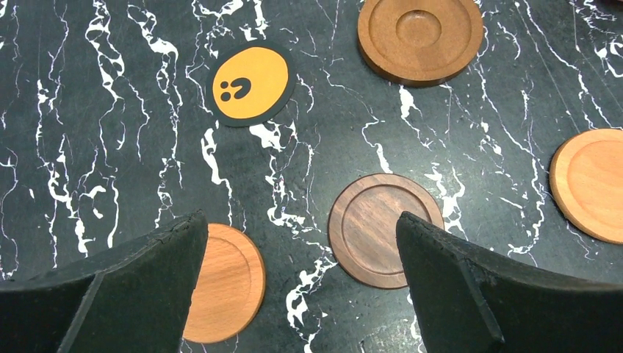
[request] Please work out how wide the yellow face coaster near (x=250, y=87) is. Measure in cm.
[reply] 8.5
[request] how far away is the yellow face coaster near (x=250, y=87) from the light orange coaster near (x=587, y=163)
Measure in cm.
[reply] 28.4
[request] Camera-to-yellow face coaster near (x=250, y=87) range? Measure in cm.
[reply] 29.0
[request] Camera distance of the brown rimmed coaster near (x=370, y=204)? Measure in cm.
[reply] 25.2
